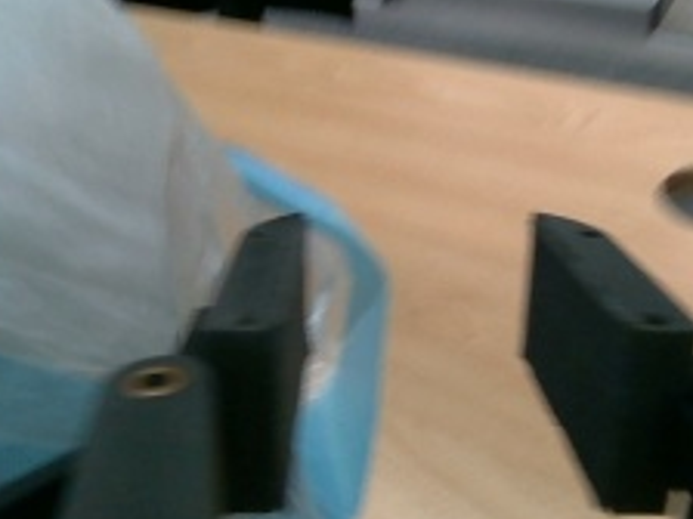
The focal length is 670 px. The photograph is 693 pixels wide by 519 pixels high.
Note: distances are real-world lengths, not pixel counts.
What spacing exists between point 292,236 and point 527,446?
0.19 meters

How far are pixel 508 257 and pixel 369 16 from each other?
1.68m

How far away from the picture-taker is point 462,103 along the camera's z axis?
1.392 ft

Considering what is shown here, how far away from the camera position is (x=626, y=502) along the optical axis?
7.8 cm

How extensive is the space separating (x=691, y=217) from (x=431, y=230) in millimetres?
127

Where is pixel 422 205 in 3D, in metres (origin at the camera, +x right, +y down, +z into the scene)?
(0.041, -0.029, 0.359)

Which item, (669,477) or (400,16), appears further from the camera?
(400,16)

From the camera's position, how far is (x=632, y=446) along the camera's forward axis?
7.5 centimetres

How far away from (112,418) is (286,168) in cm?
34.7

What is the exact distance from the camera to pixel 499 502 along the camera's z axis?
0.792ft

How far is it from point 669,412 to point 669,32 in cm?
177.5

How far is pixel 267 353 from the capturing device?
7.2 centimetres

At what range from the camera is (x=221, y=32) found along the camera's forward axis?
1.812 ft

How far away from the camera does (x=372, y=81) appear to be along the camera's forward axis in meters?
0.46

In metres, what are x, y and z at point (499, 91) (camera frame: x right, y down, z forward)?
(0.099, -0.109, 0.427)

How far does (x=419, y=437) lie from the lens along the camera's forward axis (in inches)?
10.41

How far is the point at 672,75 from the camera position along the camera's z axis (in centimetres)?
146.0

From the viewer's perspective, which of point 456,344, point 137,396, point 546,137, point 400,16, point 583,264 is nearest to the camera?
point 137,396

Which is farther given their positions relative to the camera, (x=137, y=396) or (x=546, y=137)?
(x=546, y=137)

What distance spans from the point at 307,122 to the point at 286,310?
1.218 ft

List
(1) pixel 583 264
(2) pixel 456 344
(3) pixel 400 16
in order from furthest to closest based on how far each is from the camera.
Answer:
(3) pixel 400 16
(2) pixel 456 344
(1) pixel 583 264

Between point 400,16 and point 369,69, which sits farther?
point 400,16

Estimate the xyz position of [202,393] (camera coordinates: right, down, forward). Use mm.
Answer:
(-14, 13, 65)
